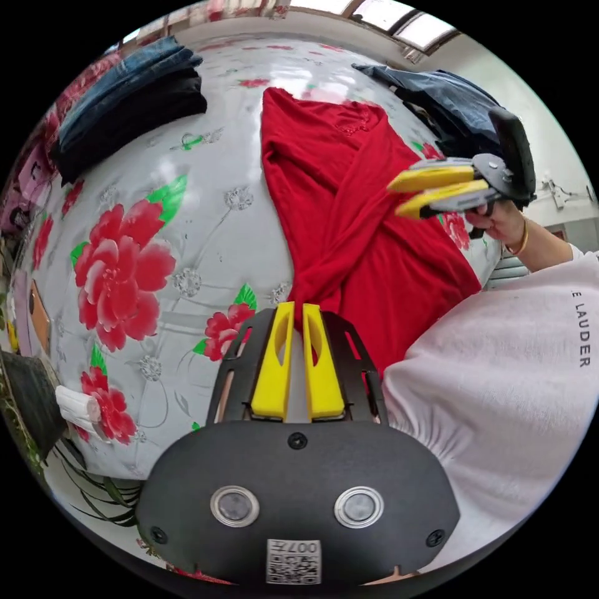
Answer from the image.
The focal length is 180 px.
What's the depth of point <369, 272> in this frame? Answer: Approximately 0.217 m.
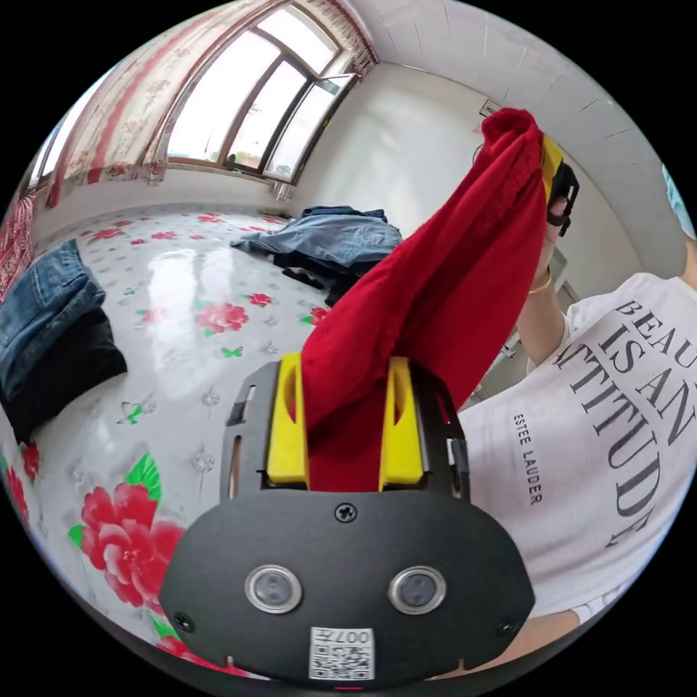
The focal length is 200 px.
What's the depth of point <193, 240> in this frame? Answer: Approximately 0.727 m.
